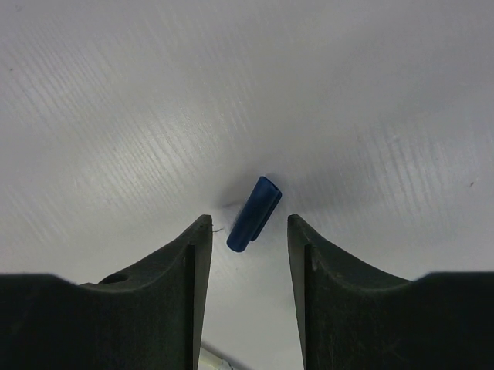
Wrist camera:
Q1. Let me know whether the blue pen cap @ [265, 196] exceeds 1 inch in width.
(a) Yes
(b) No
A1. (b)

